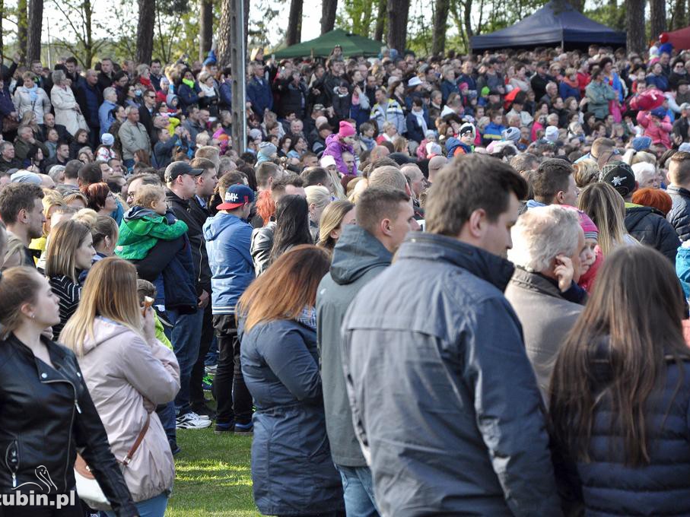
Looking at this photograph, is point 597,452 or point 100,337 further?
point 100,337

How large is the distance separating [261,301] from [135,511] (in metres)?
1.20

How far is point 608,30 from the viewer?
3241cm

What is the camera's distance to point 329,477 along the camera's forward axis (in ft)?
14.5

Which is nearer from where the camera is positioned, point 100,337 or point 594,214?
point 100,337

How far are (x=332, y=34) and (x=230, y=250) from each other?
75.4 feet

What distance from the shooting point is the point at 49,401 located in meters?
3.67

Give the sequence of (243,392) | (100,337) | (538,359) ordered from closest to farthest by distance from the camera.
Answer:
1. (538,359)
2. (100,337)
3. (243,392)

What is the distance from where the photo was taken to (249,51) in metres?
31.0

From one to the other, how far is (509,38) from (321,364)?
28.9 meters

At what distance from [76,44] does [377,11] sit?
14372mm

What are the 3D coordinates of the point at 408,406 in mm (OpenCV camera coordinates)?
(177, 414, 2711)

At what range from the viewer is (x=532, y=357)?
12.1 ft

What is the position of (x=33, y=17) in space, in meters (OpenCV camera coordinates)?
(-8.67, -6.71, 26.89)

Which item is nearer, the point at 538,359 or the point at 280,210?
the point at 538,359

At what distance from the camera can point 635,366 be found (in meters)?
2.69

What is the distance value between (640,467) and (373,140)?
1584 cm

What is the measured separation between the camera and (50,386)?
3687mm

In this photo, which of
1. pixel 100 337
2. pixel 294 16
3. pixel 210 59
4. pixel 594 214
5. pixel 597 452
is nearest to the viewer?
pixel 597 452

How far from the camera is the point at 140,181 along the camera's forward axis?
330 inches

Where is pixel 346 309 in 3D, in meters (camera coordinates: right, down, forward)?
(0.01, 0.21, 4.01)

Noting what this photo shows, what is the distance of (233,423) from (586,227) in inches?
149

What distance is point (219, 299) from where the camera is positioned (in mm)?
7849
